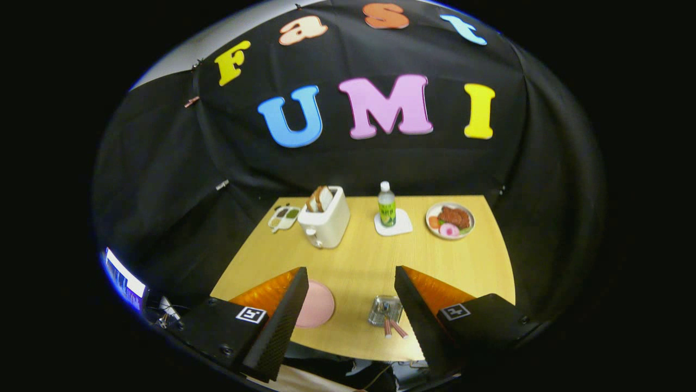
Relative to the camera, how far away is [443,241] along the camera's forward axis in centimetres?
57.6

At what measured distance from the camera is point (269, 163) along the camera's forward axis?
0.91 m

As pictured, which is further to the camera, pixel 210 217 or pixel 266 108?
pixel 210 217

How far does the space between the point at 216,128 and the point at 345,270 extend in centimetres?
116.4

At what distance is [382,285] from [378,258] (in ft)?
0.38

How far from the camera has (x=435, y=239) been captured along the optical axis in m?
0.59

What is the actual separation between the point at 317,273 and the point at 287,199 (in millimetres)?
653

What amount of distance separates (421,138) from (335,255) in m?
0.64

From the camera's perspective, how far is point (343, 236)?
71.1 centimetres

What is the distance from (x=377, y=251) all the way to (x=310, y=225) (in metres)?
0.26

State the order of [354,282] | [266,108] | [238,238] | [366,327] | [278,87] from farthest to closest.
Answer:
[238,238]
[266,108]
[278,87]
[354,282]
[366,327]

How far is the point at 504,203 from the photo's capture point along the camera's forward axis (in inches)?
29.79

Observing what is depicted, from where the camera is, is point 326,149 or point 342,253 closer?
point 342,253

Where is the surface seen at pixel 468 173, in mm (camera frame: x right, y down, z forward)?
(561, -166, 725)

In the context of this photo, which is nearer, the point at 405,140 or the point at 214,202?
the point at 405,140

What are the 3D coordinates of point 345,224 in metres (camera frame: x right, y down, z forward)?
(-0.030, 0.097, 0.724)

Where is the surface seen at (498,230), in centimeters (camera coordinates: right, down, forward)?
(59.1, 12.6, 53.4)

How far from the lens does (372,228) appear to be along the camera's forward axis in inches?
28.15

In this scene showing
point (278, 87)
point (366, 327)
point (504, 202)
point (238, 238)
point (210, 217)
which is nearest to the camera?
point (366, 327)

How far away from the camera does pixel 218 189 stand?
933mm

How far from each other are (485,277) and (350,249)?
499 mm

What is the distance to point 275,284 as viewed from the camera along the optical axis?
109mm

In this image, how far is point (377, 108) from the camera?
1.989 feet
